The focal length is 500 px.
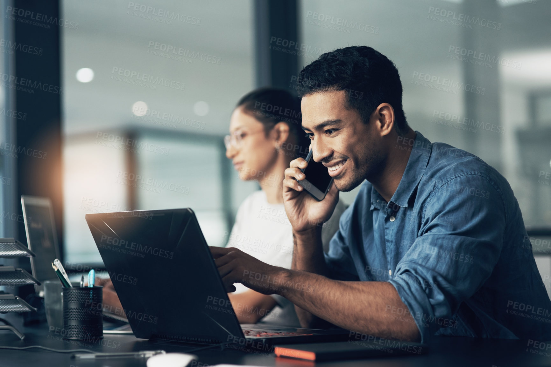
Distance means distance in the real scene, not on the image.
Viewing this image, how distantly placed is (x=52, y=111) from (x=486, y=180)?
188cm

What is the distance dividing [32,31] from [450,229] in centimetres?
200

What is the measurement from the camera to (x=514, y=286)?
1.25 metres

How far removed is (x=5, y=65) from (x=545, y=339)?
227cm

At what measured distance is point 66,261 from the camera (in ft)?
7.43

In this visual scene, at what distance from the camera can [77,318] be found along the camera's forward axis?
1138mm

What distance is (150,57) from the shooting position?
2.70m

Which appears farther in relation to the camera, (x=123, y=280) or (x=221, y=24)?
(x=221, y=24)

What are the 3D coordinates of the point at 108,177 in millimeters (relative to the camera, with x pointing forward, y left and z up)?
(2438, 819, 31)

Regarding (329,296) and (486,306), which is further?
(486,306)

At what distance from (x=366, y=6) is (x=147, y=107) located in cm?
136

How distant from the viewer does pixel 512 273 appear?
125 centimetres

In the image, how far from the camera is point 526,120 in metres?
2.33

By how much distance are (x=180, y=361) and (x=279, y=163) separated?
136 centimetres

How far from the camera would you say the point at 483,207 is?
109 centimetres

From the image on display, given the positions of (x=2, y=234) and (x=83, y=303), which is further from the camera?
(x=2, y=234)

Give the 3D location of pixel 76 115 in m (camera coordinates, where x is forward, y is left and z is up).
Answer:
(2.38, 0.95, 0.33)

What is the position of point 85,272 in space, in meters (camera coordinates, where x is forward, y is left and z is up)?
(2.26, 0.86, -0.41)

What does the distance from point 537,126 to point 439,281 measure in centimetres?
163

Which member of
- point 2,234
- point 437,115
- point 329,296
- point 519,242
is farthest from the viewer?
point 437,115

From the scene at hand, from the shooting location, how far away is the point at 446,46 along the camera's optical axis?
101 inches

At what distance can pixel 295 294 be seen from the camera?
1.05 m

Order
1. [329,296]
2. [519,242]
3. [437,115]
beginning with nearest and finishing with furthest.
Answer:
1. [329,296]
2. [519,242]
3. [437,115]
